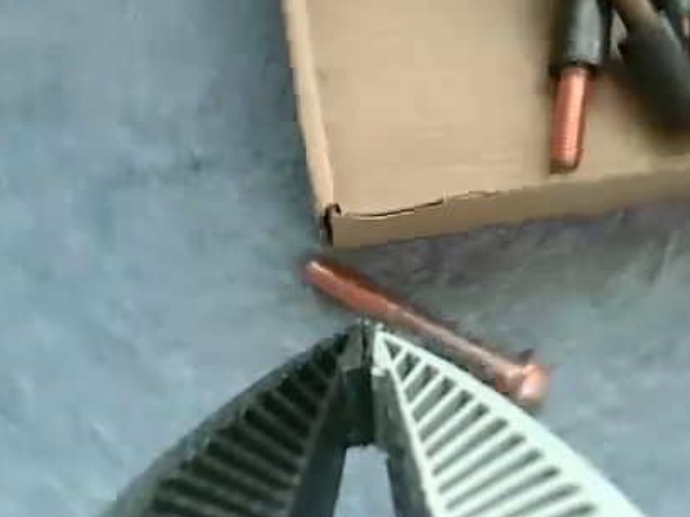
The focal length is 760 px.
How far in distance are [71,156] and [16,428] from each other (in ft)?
0.266

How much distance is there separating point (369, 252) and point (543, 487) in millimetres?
144

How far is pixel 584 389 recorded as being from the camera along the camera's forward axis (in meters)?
0.218

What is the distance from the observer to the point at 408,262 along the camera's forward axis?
229 millimetres

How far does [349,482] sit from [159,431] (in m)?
0.056

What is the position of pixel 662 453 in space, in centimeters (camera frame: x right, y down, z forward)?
(9.0, 5.6, 21.3)

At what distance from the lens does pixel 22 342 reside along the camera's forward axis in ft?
0.765

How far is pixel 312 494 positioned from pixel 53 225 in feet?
0.542

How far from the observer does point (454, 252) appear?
0.749 feet

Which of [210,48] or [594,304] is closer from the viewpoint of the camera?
[594,304]

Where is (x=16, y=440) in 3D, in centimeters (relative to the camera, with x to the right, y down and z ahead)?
(-9.2, 5.1, 22.8)

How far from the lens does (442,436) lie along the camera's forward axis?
101mm

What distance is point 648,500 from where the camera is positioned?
0.211 m

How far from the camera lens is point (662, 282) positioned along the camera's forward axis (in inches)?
8.75

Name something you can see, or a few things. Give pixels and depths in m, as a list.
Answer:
- bolt (425,328): 0.224 m

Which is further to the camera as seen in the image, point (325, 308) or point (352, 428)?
point (325, 308)

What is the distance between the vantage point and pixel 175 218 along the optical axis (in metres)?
0.237
